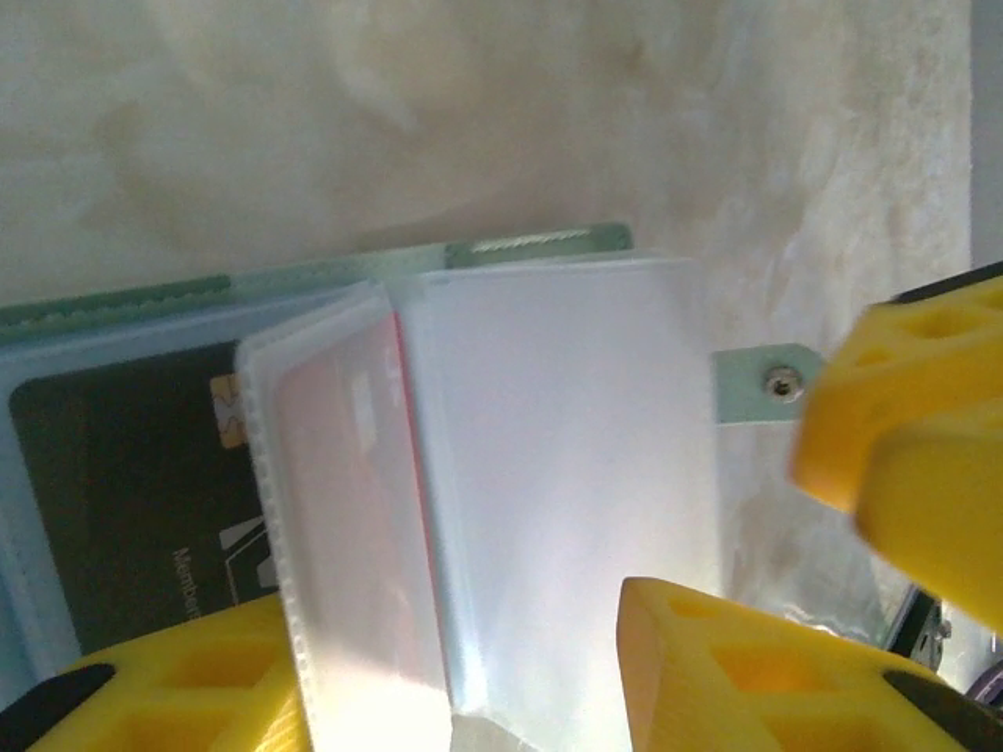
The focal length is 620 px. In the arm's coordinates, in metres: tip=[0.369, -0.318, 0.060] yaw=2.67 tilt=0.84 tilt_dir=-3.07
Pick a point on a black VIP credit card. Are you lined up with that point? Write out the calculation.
Black VIP credit card: pixel (137, 458)
Spot straight below the gripper: (391, 559)
Error right in the picture ≈ -0.042 m
Error up in the picture ≈ 0.025 m
Picture right, in the arm's axes = (cos(yaw), sin(yaw)) = (cos(2.67), sin(2.67)) = (-0.891, 0.454)
Picture up, in the arm's axes = (-sin(yaw), cos(yaw)) = (-0.454, -0.891)
Move = error right × picture right + error up × picture up = -0.042 × (-0.891, 0.454) + 0.025 × (-0.454, -0.891) = (0.026, -0.041) m
Goal = tip + move = (0.369, -0.318) + (0.026, -0.041) = (0.395, -0.359) m
Distance to move = √(0.026² + (-0.041)²) = 0.049 m
Lined up (within 0.02 m)? 0.049 ≥ 0.02, so no
